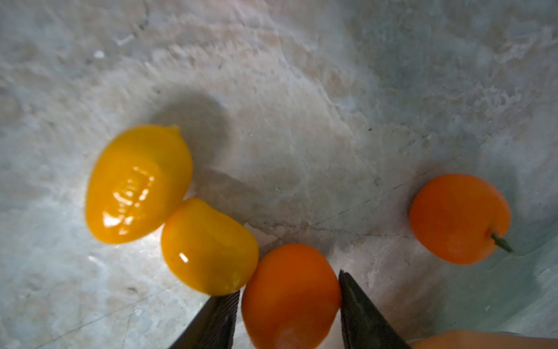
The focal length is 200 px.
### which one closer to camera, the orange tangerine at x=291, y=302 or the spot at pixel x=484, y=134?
Pretty sure it's the orange tangerine at x=291, y=302.

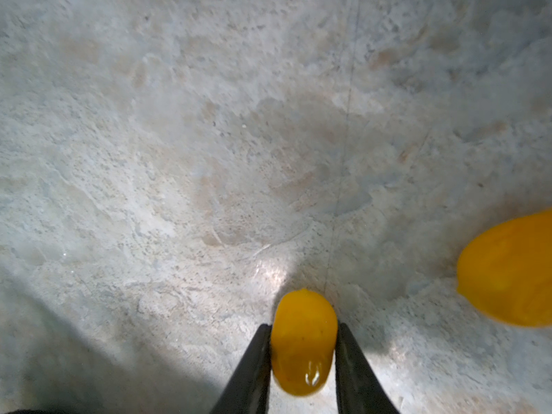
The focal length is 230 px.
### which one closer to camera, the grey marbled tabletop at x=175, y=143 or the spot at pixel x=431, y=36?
Pretty sure it's the spot at pixel x=431, y=36.

